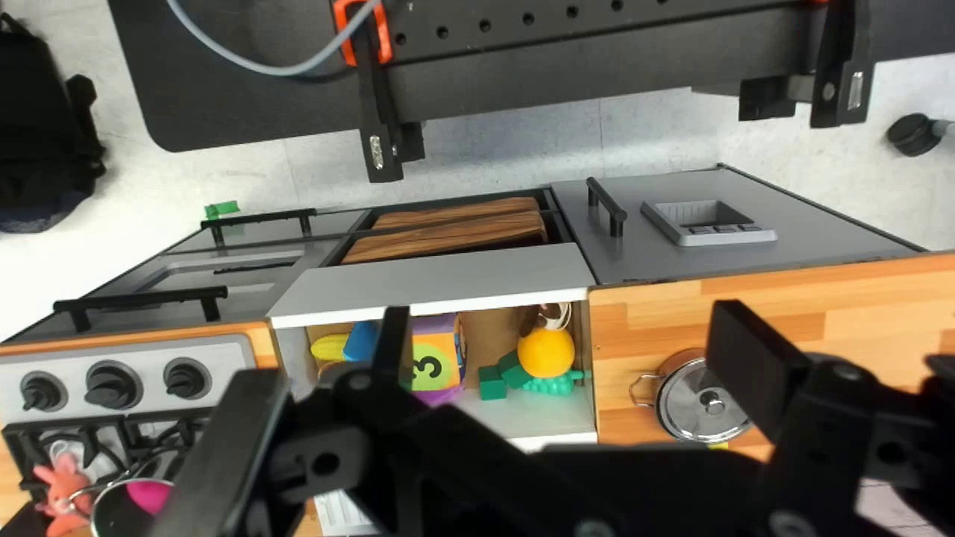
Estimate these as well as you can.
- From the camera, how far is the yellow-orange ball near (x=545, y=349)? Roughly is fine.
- ~61cm
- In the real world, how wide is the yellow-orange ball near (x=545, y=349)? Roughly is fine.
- ~7cm
